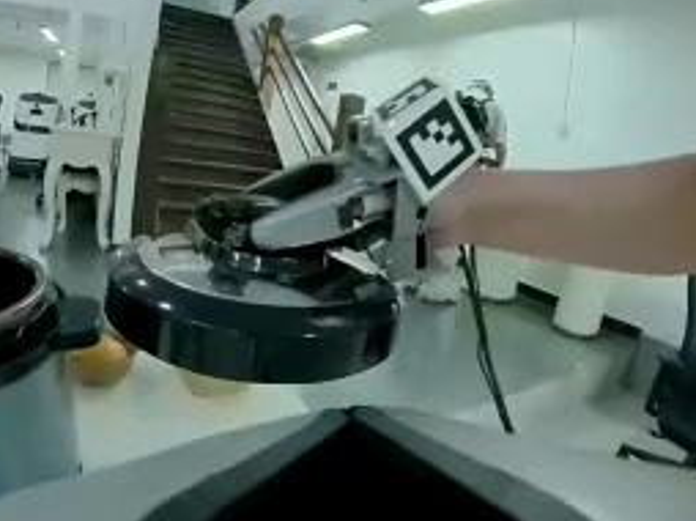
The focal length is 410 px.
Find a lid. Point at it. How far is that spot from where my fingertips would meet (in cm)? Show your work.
Where the fingertips would meet: at (361, 404), depth ≈ 11.0 cm
Lid: at (217, 313), depth ≈ 24.6 cm
Forward = object depth - fingertip depth = 24.6 - 11.0 = 13.6 cm
Right of the fingertips ≈ -7.9 cm
Down from the fingertips ≈ 0.8 cm
Total distance = √(forward² + right² + down²) = √(13.6² + (-7.9)² + 0.8²) = 15.7 cm
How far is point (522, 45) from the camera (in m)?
3.136
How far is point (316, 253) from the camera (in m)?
0.338
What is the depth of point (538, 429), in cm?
166.4
